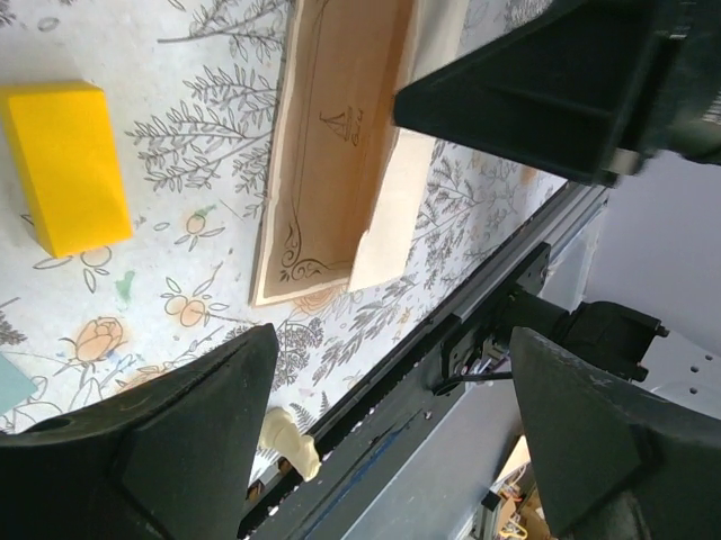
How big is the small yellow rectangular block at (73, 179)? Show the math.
True size ≈ 5.1 cm
Edge pixels: (45, 83), (94, 248)
Size in the image = sqrt((94 - 45)^2 + (248 - 83)^2) = 172 px
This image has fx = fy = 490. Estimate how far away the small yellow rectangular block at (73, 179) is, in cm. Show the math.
Depth = focal length * true size / size in the image = 490 * 5.1 / 172 = 14.5 cm
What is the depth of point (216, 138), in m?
0.19
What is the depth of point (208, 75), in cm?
18.0
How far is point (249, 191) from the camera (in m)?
0.21
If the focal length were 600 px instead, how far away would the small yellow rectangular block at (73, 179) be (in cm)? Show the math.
Depth = focal length * true size / size in the image = 600 * 5.1 / 172 = 17.8 cm
